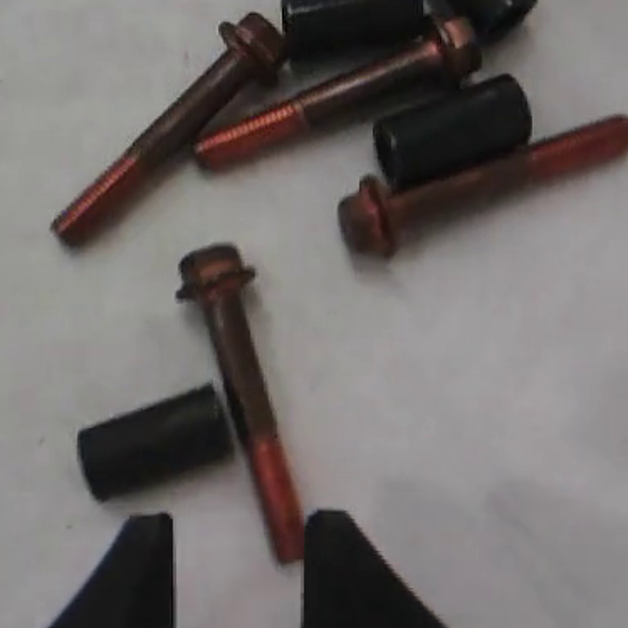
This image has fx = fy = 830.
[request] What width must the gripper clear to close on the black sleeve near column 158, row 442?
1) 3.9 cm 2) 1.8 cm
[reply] 2
